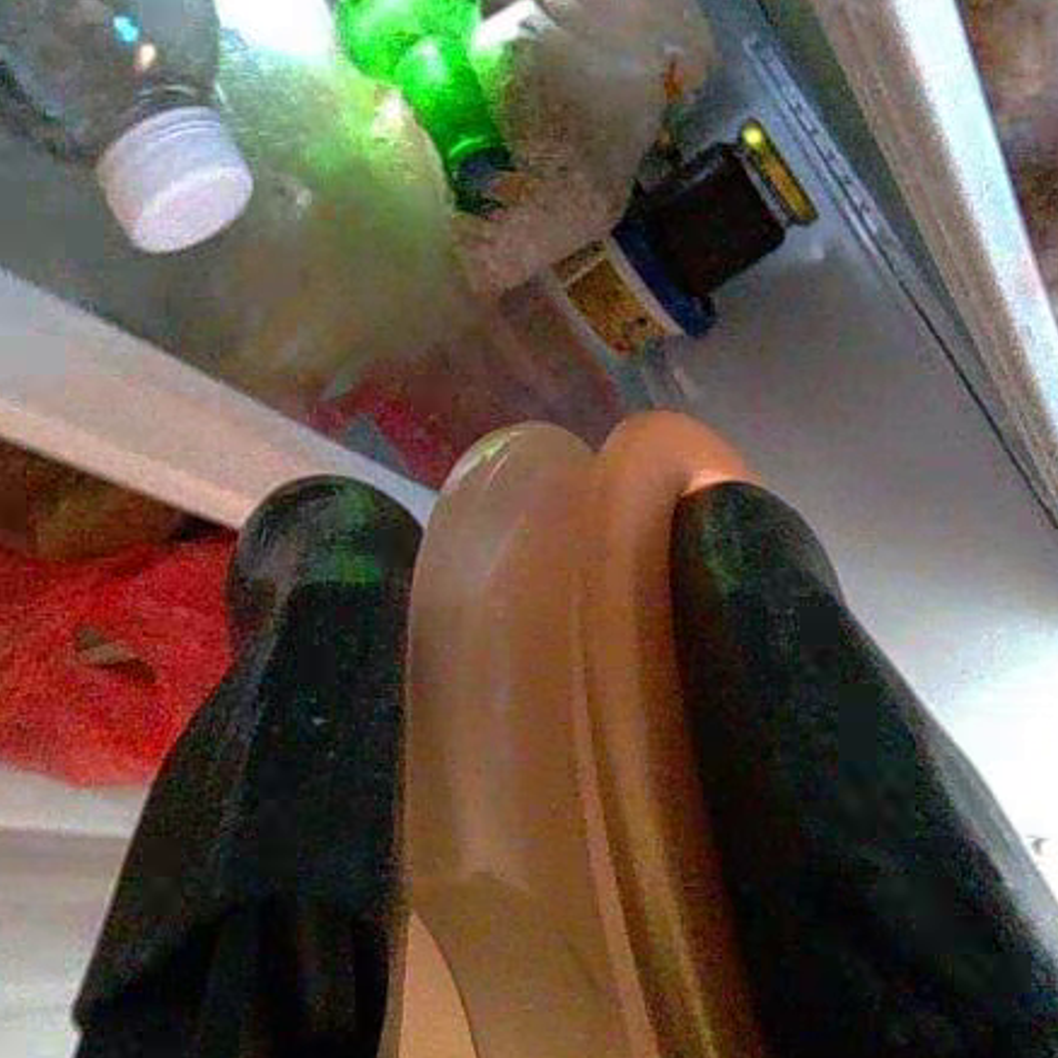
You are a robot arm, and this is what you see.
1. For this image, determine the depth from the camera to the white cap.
19.8 centimetres
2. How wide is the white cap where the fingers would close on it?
2.9 centimetres
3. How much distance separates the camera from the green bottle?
42.2 centimetres
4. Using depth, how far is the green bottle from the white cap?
26.1 centimetres
